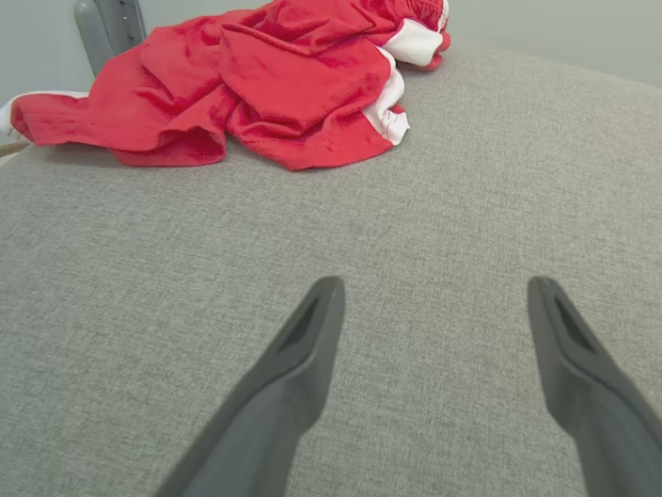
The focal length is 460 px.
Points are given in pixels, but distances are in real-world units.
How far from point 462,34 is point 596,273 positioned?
2.025 ft

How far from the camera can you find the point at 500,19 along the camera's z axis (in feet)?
2.245

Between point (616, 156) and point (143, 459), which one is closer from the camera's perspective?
point (143, 459)

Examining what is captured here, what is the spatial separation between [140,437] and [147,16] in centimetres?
89.4

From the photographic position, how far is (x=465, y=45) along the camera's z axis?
42.0 cm

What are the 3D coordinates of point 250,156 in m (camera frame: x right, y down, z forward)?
(-0.044, -0.052, 0.277)

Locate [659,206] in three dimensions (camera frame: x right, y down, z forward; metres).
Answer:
(0.198, -0.026, 0.247)

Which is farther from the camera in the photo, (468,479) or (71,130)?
(71,130)

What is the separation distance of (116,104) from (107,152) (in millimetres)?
35

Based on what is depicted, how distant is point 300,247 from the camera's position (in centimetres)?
22.7

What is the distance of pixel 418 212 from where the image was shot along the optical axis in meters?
0.243

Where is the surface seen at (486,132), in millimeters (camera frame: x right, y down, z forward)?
(104, -79, 298)

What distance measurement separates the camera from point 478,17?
0.696 metres

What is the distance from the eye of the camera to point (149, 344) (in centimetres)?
19.9

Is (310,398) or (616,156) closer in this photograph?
(310,398)

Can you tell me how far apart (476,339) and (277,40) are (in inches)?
8.54

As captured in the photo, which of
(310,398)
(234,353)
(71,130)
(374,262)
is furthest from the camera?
(71,130)

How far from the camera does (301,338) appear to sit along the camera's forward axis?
8.9 centimetres

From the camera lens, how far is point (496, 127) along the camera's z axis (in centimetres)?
30.3

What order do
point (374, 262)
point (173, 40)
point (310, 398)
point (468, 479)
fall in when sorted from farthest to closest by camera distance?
point (173, 40) > point (374, 262) > point (468, 479) > point (310, 398)

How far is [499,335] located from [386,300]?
0.173ft

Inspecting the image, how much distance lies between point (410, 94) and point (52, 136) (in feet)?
0.719

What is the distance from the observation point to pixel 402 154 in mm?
277
